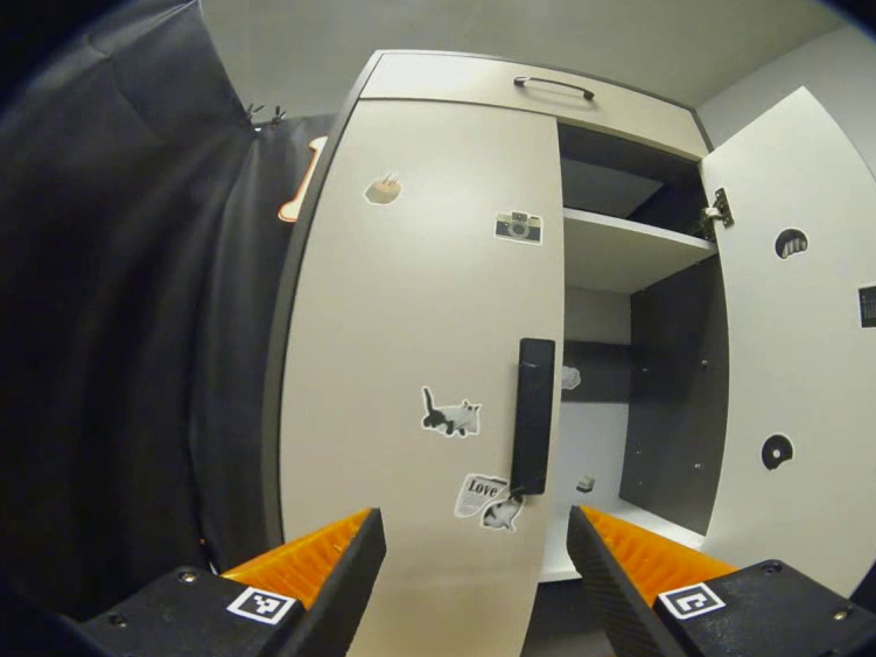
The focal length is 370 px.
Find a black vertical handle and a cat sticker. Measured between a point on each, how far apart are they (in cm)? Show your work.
Black vertical handle: at (538, 349), depth ≈ 28.6 cm
Cat sticker: at (444, 419), depth ≈ 30.8 cm
Offset across the image ≈ 10.0 cm
Depth offset = 30.8 - 28.6 = 2.2 cm
Distance = √(offset across the image² + depth offset²) = √(10.0² + 2.2²) = 10.2 cm
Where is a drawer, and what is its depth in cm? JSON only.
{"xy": [450, 77], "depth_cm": 36.4}
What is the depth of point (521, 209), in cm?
34.2
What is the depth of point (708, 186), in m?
0.387
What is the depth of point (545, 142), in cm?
36.1
